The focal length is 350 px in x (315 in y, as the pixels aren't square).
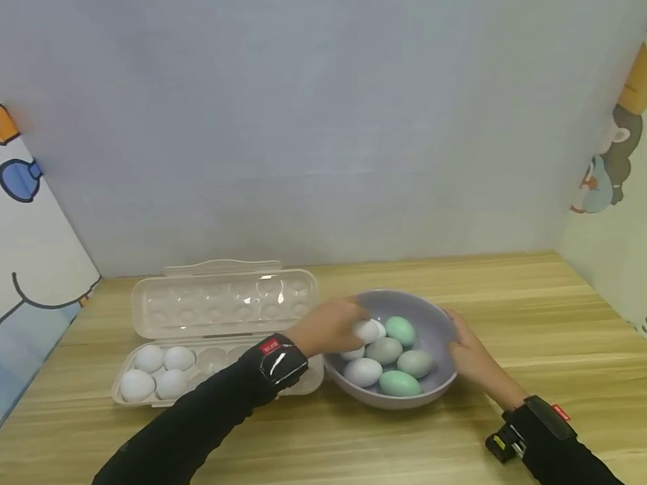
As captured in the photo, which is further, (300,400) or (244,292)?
(244,292)

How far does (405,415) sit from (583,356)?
302 millimetres

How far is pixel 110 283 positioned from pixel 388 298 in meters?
0.57

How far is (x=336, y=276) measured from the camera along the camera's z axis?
68.6 centimetres

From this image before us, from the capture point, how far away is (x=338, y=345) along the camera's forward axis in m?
0.45

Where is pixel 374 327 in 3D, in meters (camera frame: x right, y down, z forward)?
(0.076, 0.140, 0.521)

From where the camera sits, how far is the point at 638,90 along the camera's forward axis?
0.57 metres

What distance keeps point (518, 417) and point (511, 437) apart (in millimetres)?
30

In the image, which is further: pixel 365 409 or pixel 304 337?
pixel 365 409

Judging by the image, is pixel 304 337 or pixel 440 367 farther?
pixel 440 367

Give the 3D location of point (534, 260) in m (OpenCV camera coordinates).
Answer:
(0.447, 0.043, 0.747)

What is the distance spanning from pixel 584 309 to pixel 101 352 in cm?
84.5

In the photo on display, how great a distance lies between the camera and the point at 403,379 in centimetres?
49.3

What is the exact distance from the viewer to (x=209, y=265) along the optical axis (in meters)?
0.58

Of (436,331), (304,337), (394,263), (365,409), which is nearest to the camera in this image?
(304,337)

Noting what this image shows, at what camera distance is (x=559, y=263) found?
74.2 centimetres

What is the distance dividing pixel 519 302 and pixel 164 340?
0.61 meters

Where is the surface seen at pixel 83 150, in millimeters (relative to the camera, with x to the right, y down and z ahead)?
(-412, -176, 600)

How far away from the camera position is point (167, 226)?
67.0 cm

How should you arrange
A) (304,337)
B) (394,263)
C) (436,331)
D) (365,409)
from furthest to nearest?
(394,263), (436,331), (365,409), (304,337)

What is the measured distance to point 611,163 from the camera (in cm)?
62.9

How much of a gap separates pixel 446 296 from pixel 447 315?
0.10 metres

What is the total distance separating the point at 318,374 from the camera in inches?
20.94
